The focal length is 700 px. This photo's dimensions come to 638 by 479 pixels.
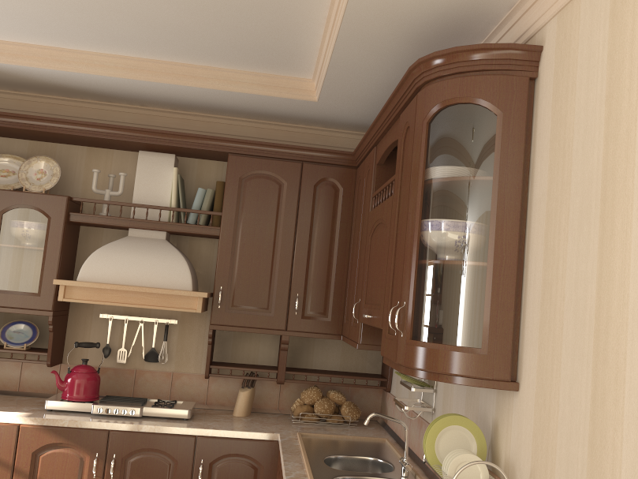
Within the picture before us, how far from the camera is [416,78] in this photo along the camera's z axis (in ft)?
7.69

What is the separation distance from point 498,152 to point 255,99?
1.86 metres

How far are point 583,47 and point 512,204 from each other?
0.49m

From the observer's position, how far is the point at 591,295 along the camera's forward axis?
1.61 m

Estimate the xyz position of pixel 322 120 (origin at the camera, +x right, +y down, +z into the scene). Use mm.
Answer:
(18, -674, 3943)

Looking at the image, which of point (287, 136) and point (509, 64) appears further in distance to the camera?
point (287, 136)

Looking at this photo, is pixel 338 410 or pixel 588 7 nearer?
pixel 588 7

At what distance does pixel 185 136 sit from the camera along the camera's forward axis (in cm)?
376

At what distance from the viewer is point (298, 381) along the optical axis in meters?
3.82

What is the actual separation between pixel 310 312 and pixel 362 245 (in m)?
0.61

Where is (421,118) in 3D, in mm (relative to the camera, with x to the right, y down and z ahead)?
(337, -396, 2275)

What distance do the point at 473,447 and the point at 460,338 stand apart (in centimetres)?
37

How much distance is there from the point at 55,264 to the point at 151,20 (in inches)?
56.1

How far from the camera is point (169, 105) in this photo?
3948 mm

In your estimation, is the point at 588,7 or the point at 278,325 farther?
the point at 278,325

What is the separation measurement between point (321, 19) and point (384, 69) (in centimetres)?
38

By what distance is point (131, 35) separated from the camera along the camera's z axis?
10.4 ft

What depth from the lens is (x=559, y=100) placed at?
74.7 inches

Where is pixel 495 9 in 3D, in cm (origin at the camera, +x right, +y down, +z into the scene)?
(58, -76, 227)

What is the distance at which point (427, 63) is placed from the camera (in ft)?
7.36

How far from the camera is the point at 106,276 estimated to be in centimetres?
364

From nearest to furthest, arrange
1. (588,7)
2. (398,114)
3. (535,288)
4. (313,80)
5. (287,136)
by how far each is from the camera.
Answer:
(588,7) < (535,288) < (398,114) < (313,80) < (287,136)

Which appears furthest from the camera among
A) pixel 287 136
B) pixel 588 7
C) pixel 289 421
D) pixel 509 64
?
pixel 287 136
